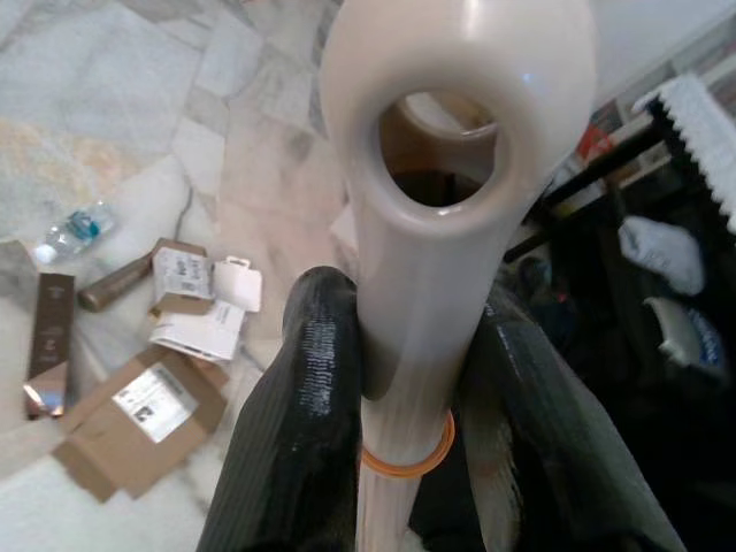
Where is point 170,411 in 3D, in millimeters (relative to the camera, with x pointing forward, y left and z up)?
(704, 301, -205)

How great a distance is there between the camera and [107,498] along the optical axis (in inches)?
26.06

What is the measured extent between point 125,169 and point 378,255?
984 mm

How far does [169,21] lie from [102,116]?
1.289 ft

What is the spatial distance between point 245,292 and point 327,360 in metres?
0.90

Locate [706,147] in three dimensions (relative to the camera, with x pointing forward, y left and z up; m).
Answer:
(1.311, -0.944, 0.358)

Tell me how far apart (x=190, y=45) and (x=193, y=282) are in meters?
0.70

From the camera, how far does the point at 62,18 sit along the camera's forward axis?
37.72 inches

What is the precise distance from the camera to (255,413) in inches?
2.37

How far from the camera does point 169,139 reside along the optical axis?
3.268 feet

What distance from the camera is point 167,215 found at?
0.92 meters

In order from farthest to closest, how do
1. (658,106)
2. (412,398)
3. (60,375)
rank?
(658,106), (60,375), (412,398)

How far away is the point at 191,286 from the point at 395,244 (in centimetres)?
79.6

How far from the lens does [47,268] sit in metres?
0.72

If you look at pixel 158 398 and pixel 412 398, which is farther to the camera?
pixel 158 398

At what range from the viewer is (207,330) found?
2.662 ft

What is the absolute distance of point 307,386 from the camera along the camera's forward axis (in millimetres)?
60

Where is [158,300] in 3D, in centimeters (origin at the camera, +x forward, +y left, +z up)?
(78.3, 35.6, -4.3)

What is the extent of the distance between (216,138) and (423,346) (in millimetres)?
1124

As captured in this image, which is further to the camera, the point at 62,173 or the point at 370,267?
the point at 62,173

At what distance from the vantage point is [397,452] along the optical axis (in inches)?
4.09

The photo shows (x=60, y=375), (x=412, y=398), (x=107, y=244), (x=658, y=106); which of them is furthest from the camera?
(x=658, y=106)

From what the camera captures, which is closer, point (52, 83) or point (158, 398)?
point (158, 398)
